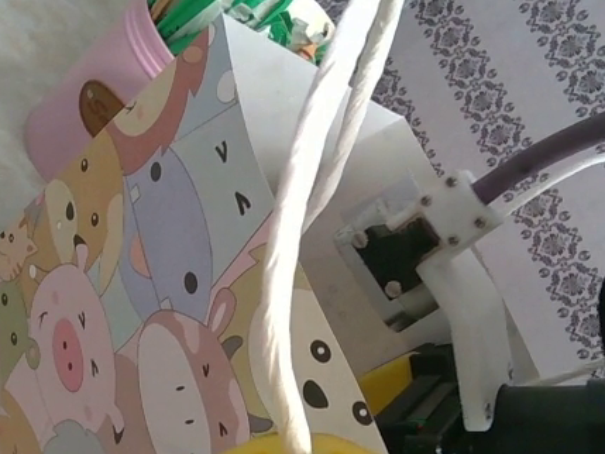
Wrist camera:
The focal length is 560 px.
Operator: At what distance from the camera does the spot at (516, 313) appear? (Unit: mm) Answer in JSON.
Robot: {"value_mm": 786}
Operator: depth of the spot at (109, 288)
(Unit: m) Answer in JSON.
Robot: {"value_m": 0.175}
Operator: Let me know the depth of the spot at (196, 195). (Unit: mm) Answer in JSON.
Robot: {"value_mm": 151}
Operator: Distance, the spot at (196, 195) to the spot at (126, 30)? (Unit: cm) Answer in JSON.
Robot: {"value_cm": 24.7}
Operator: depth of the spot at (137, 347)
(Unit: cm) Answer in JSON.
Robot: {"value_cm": 16.3}
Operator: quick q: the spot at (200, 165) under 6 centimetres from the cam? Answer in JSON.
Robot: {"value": false}
